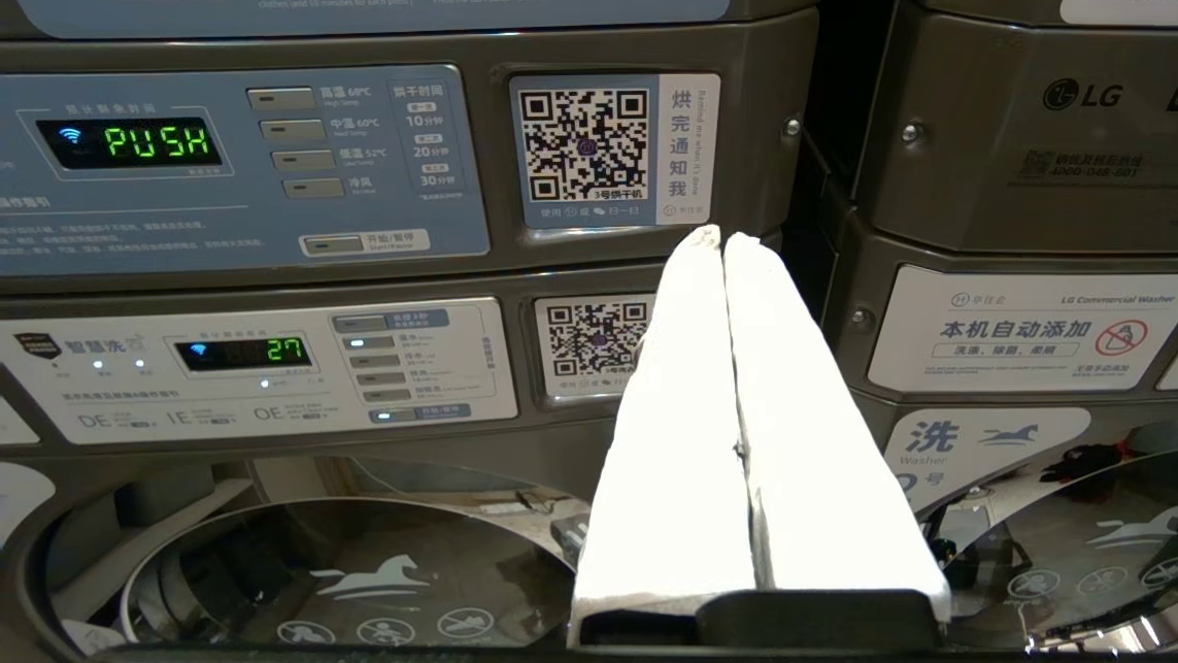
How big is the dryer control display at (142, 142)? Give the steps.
Real span: about 7.5 cm
Opposite edges: (47, 145), (214, 141)
Span in pixels = sqrt((214 - 47)^2 + (145 - 141)^2) = 167 px
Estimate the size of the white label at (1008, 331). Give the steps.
Real span: about 19.5 cm
Opposite edges: (881, 328), (1169, 337)
Span in pixels = sqrt((1169 - 881)^2 + (337 - 328)^2) = 288 px
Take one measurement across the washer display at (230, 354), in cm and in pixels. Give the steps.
Real span: about 7.5 cm
Opposite edges: (181, 357), (307, 351)
Span in pixels = sqrt((307 - 181)^2 + (357 - 351)^2) = 126 px
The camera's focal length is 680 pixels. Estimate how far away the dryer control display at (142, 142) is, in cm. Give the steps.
Distance = focal length * real span / span in pixels = 680 * 7.5 / 167 = 30.5 cm
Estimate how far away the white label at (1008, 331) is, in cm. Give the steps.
Distance = focal length * real span / span in pixels = 680 * 19.5 / 288 = 46.0 cm
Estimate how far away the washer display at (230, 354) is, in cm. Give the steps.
Distance = focal length * real span / span in pixels = 680 * 7.5 / 126 = 40.5 cm
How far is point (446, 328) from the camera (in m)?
0.396
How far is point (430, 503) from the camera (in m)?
0.513
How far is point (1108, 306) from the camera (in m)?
0.429
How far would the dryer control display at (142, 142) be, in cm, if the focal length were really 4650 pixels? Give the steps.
Distance = focal length * real span / span in pixels = 4650 * 7.5 / 167 = 208.8 cm
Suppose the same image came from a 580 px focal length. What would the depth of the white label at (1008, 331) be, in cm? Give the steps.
Distance = focal length * real span / span in pixels = 580 * 19.5 / 288 = 39.3 cm
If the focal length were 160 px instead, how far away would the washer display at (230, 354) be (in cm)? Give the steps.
Distance = focal length * real span / span in pixels = 160 * 7.5 / 126 = 9.5 cm
